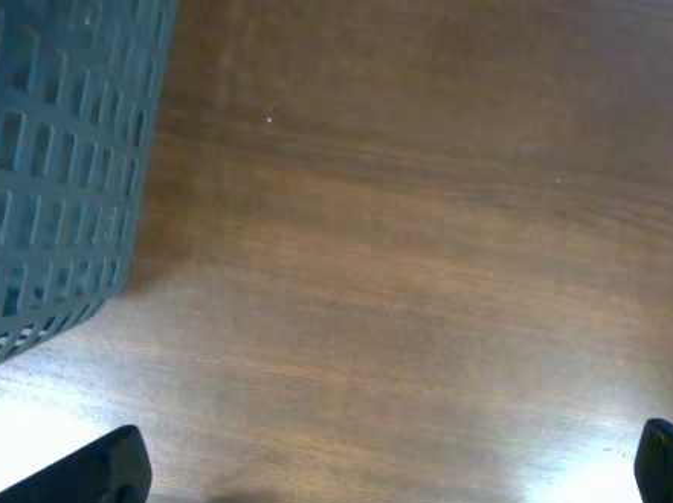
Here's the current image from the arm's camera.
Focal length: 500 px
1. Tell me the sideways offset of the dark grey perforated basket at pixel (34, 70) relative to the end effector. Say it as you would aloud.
left one hundred sixty-eight millimetres
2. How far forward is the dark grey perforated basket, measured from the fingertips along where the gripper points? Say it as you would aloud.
one hundred seventy-four millimetres
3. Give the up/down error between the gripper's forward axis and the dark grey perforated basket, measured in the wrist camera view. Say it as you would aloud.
up fifty-eight millimetres
